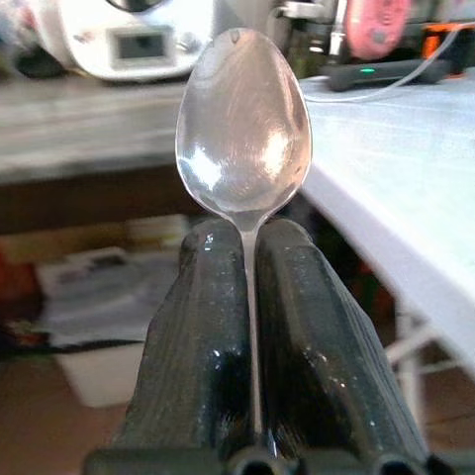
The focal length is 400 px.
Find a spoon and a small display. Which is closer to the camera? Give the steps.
Spoon: at (243, 128), depth ≈ 11.2 cm
Small display: at (136, 47), depth ≈ 71.1 cm
Compare the depths: 11.2 < 71.1
Answer: spoon
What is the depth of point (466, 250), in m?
0.240
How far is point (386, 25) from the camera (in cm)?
64.8
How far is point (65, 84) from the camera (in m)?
0.764
